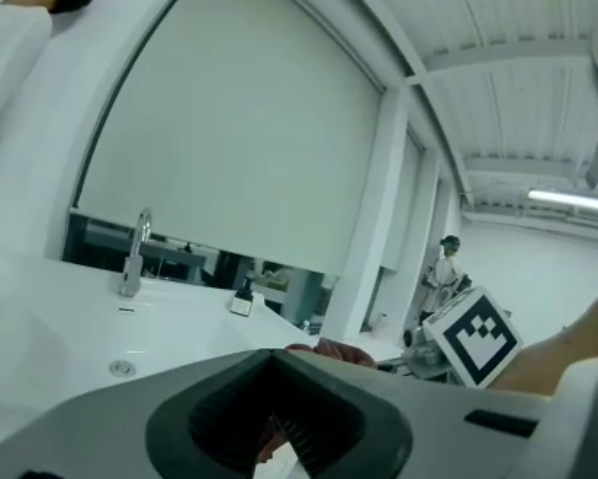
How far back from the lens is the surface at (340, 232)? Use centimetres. 151.1 cm
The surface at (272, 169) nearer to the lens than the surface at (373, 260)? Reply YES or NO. YES
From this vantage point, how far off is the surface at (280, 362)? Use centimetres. 9.5 cm
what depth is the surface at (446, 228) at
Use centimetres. 293.0 cm
